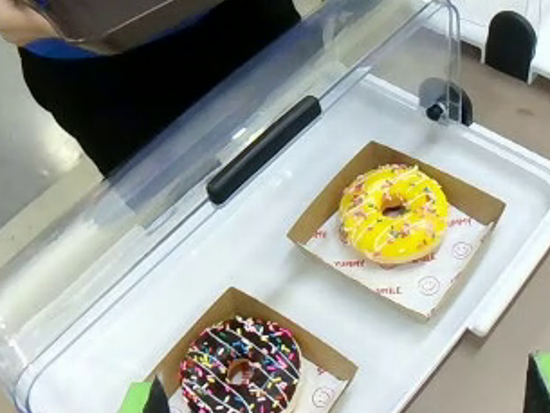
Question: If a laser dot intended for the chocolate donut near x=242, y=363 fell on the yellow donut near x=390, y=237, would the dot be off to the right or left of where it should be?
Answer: Right.

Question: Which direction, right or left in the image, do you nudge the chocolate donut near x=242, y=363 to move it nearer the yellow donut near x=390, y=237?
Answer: Right.

